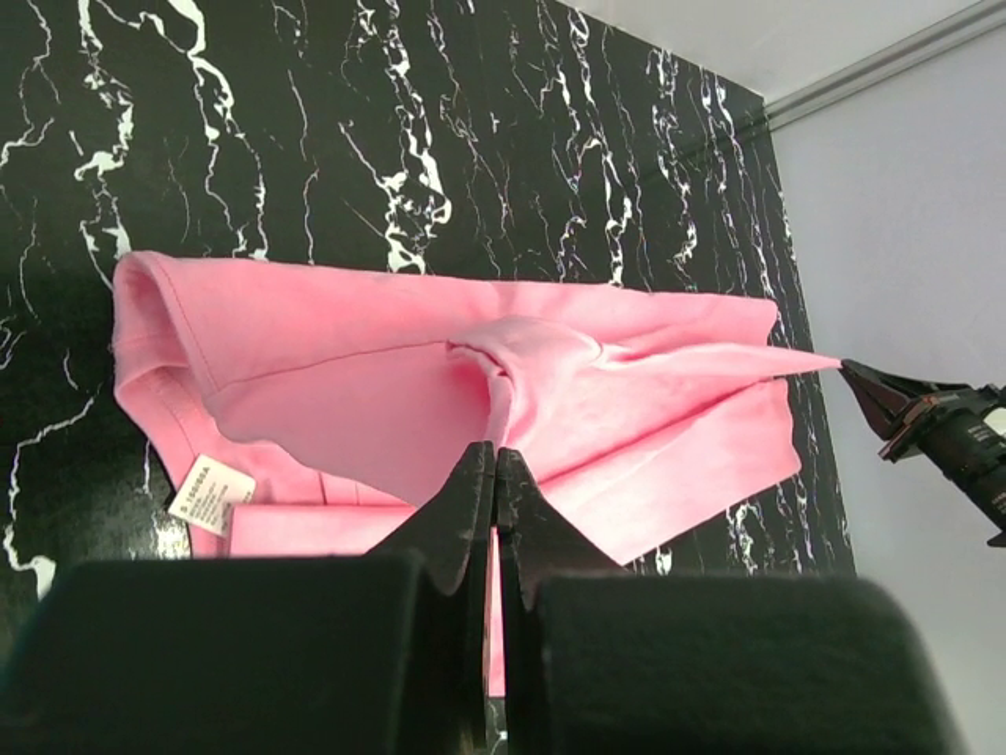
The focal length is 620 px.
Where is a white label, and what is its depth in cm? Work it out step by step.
Location: (209, 496)
Endpoints: (198, 526), (228, 465)
Size in the image = sqrt((228 - 198)^2 + (526 - 465)^2) = 68 px
Real size ≈ 3.1 cm
Distance = focal length * real size / size in the image = 620 * 3.1 / 68 = 28.3 cm
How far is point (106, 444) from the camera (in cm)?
27.2
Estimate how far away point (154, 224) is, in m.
0.30
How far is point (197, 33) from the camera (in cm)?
32.5
